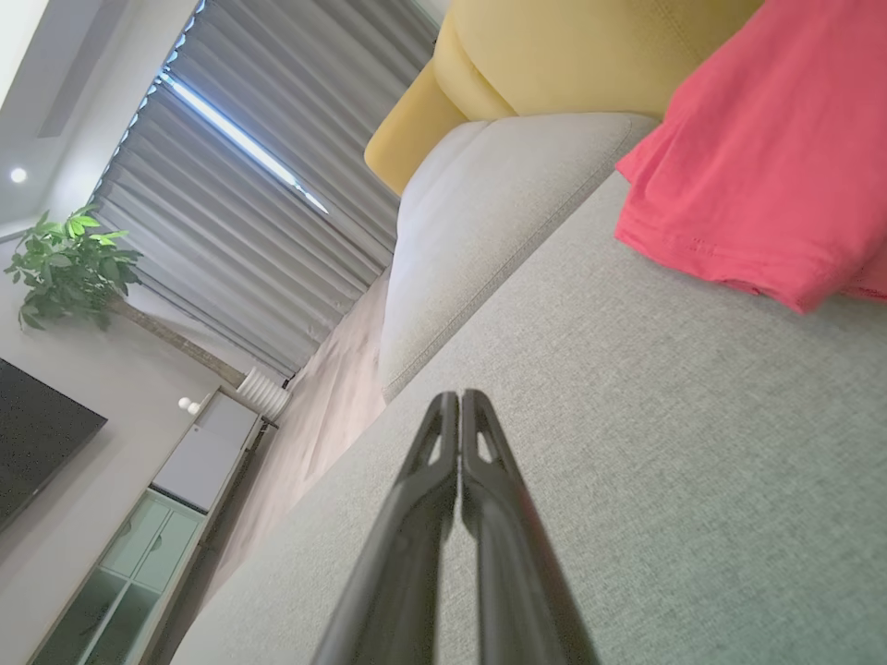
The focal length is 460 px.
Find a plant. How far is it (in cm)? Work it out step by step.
Pixel: (74, 266)
Edges: (34, 327), (97, 234)
Span in pixels = sqrt((97 - 34)^2 + (327 - 234)^2) = 112 px
Actual span ≈ 70.1 cm
Distance from the camera = focal length * actual span / span in pixels = 460 * 70.1 / 112 = 287.9 cm
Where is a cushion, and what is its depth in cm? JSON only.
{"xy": [473, 246], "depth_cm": 67.5}
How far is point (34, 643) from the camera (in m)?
1.699
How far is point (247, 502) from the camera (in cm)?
247.3
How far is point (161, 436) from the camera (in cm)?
283.9
